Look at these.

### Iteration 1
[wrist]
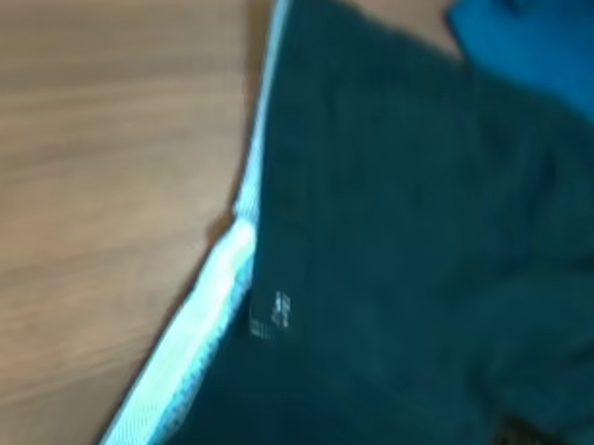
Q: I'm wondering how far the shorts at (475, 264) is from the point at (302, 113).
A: Looks like 168 mm.
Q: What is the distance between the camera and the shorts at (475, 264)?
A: 476 mm, roughly.
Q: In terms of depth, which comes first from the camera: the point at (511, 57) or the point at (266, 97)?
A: The point at (266, 97), it seems.
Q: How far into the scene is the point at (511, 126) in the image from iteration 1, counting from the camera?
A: The point at (511, 126) in the image from iteration 1 sits about 538 mm away.

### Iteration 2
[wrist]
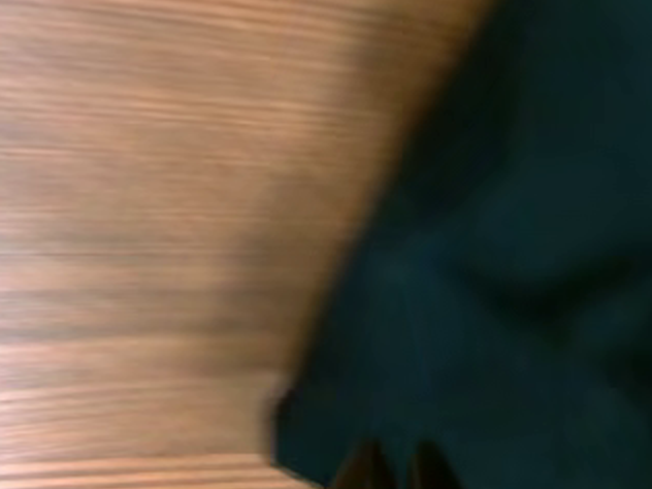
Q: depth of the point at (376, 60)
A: About 172 mm.

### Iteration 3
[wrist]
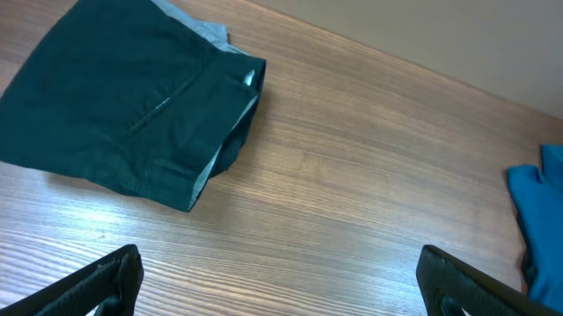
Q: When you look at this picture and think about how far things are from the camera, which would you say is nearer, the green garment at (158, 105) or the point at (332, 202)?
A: The green garment at (158, 105), it seems.
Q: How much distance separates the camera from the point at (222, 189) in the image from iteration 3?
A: 447 mm from the camera.
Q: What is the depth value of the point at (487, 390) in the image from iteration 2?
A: Estimated at 214 mm.
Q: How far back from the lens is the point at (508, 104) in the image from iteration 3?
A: I'd estimate 679 mm.
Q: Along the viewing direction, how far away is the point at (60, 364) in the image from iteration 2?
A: Approximately 180 mm.
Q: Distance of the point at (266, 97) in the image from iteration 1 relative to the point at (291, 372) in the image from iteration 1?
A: 171 mm
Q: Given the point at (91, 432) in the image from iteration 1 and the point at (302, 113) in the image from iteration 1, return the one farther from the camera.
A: Looks like the point at (302, 113) in the image from iteration 1.
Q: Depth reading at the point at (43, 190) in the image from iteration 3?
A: It's roughly 384 mm from the lens.
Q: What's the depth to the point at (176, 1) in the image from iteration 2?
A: Maybe 156 mm.
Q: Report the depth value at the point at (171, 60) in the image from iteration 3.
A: Looks like 393 mm.
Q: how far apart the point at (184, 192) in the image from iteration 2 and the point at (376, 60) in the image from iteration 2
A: Roughly 59 mm in a straight line.
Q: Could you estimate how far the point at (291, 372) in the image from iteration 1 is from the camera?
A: It's 367 mm away.
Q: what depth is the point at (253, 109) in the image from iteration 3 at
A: Roughly 416 mm.
